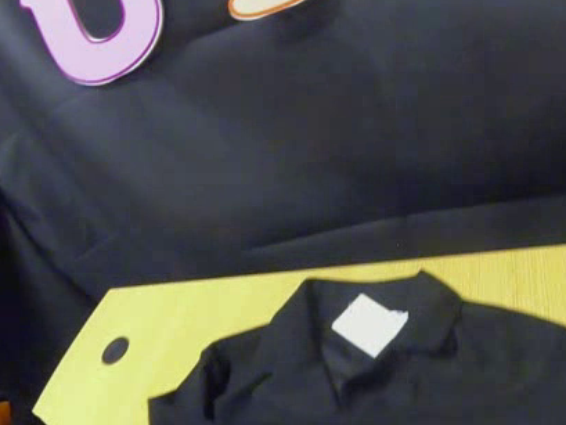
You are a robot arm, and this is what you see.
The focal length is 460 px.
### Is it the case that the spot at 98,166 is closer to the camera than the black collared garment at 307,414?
No.

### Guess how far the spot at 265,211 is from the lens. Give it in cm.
67 centimetres.

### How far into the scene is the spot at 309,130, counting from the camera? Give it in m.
0.57 metres.

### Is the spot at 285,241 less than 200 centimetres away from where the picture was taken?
Yes.

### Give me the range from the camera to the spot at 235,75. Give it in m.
0.56 metres.

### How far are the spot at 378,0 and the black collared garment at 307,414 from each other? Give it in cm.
47 centimetres.

